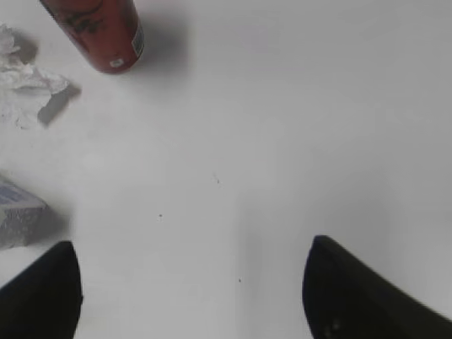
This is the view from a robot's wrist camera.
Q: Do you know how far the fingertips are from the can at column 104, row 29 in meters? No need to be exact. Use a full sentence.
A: The Euclidean distance from the gripper fingertips to the can at column 104, row 29 is 0.21m.
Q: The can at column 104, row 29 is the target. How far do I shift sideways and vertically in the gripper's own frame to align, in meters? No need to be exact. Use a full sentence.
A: The alignment correction needed for the can at column 104, row 29 in the gripper's frame is 0.06m to the left and 0.05m up.
